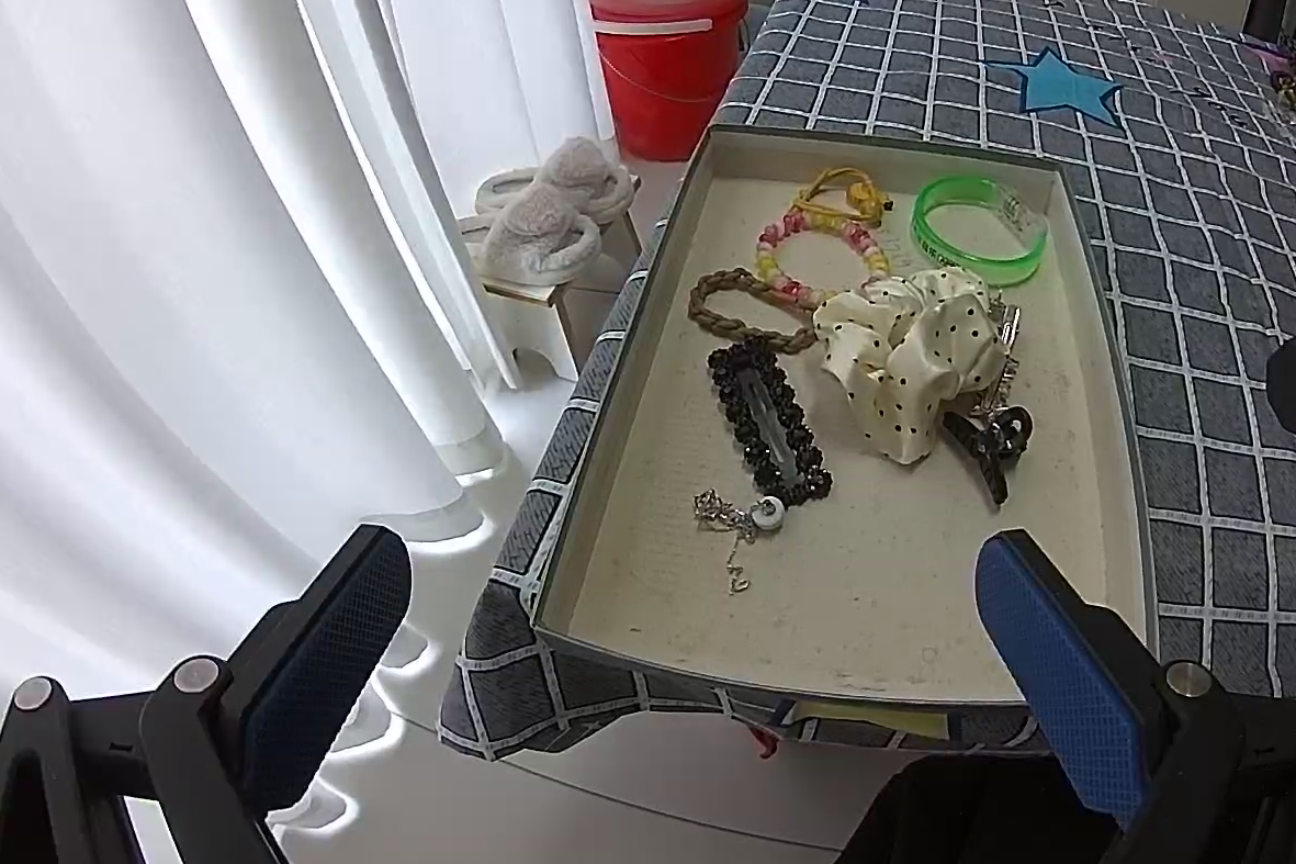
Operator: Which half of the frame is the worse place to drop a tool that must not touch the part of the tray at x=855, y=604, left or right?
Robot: right
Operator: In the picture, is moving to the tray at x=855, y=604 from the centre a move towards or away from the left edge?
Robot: away from
